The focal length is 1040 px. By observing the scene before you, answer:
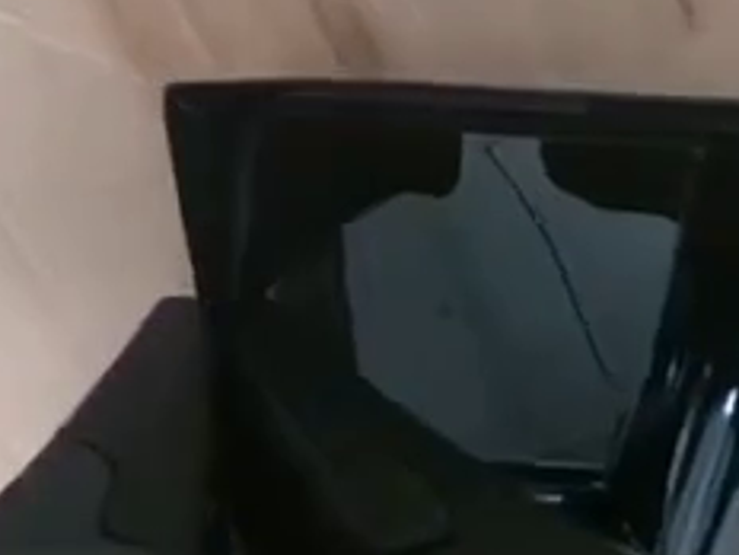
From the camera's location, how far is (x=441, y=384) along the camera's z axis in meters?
0.10

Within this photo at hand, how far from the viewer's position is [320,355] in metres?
0.09

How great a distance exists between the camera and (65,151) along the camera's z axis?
0.10 metres

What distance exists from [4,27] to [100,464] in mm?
46

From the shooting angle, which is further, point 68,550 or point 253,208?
point 253,208

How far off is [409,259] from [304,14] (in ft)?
0.08

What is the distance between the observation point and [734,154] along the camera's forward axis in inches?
3.58

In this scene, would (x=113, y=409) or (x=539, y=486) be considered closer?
(x=113, y=409)

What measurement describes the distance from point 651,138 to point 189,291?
0.148 ft

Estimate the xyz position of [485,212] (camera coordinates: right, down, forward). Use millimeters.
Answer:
(9, -6, 92)

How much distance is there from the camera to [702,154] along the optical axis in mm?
91

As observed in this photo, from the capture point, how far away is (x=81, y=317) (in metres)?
0.11

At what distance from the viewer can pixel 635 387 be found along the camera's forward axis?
10.0 cm

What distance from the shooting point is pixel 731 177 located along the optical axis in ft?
0.30

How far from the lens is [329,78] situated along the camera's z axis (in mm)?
98

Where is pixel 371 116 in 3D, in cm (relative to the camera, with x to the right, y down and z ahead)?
(0.0, -1.4, 8.9)

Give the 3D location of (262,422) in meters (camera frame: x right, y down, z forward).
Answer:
(-0.009, 0.012, 0.086)

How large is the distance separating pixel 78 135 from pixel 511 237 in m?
0.04

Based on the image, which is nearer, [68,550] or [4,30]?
[68,550]

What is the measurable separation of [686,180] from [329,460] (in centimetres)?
3.9
